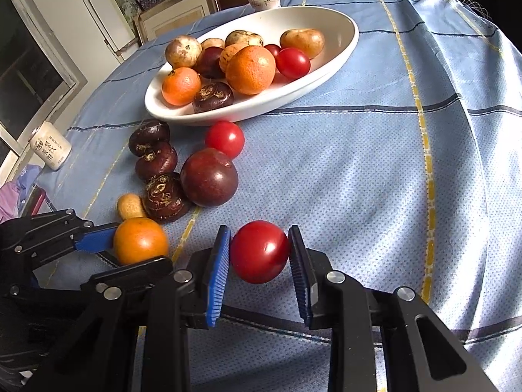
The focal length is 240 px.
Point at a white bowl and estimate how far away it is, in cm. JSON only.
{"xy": [340, 32], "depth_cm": 22.3}
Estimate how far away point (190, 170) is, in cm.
14.8
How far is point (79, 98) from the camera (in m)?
1.063
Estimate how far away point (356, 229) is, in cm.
12.2
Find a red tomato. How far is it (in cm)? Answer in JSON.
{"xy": [259, 249], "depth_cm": 10.6}
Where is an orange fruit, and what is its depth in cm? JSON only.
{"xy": [250, 72], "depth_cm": 18.7}
